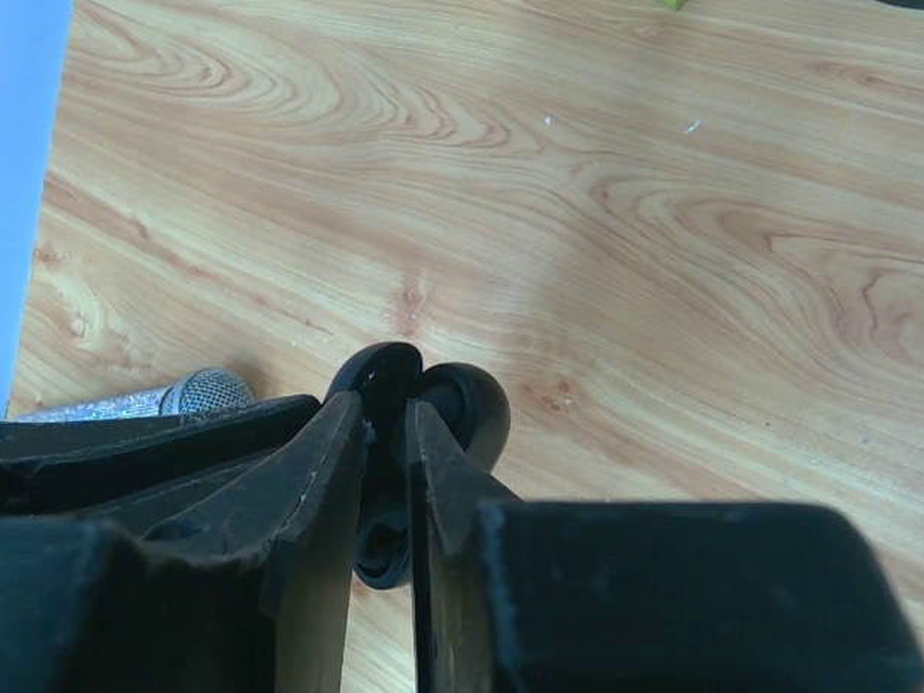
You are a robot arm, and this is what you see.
[request] How far apart are the jaw tips and the glittery silver microphone?
(A) 9.7 inches
(B) 5.3 inches
[reply] A
